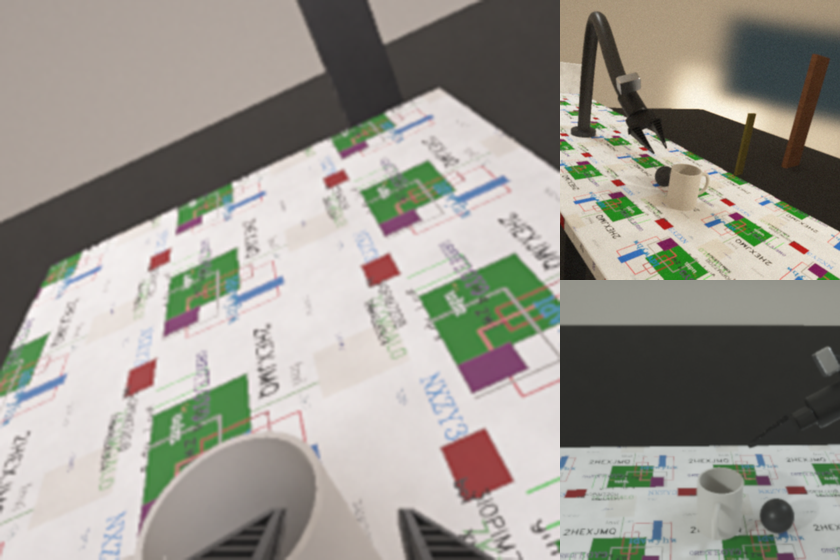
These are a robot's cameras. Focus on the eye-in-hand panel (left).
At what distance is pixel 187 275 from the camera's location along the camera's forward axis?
626 millimetres

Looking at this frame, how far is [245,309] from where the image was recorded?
1.713 ft

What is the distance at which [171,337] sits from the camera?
1.769ft

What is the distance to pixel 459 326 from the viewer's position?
0.385 metres

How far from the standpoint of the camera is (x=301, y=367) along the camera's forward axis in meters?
0.426

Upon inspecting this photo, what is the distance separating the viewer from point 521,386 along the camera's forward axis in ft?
1.061
